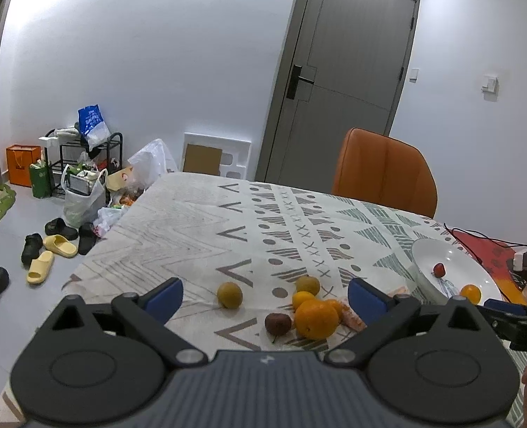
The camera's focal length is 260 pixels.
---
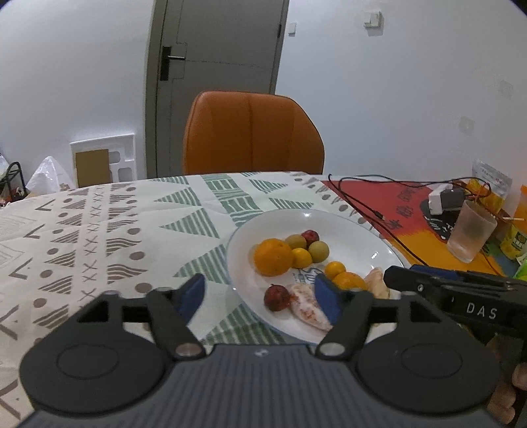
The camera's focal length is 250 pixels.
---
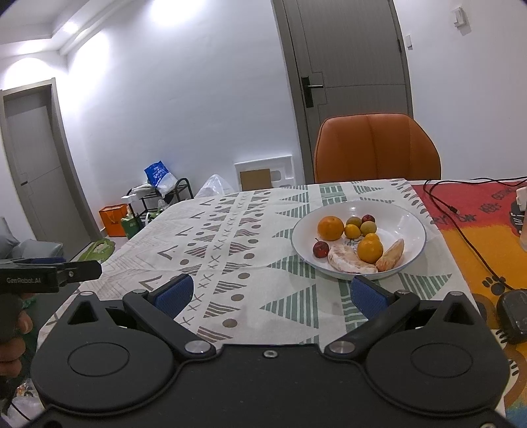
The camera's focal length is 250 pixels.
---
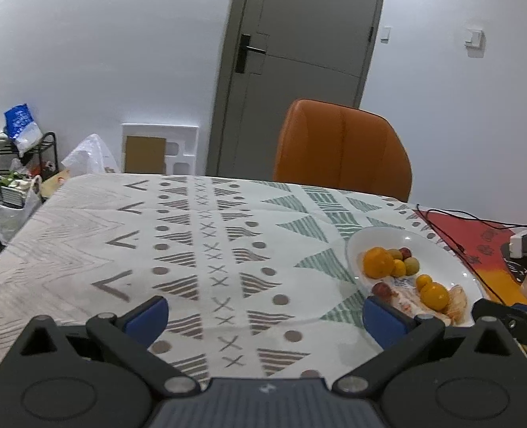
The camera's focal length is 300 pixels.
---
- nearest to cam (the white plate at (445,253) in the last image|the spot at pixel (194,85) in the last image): The white plate at (445,253) in the last image
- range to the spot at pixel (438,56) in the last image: 1047 mm
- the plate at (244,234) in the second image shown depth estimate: 278 mm
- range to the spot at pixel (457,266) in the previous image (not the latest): 264 mm
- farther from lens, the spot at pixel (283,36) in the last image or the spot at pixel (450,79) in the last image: The spot at pixel (283,36) in the last image
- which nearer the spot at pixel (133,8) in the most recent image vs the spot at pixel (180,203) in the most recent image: The spot at pixel (180,203) in the most recent image
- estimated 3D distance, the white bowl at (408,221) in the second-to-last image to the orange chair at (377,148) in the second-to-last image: 562 mm
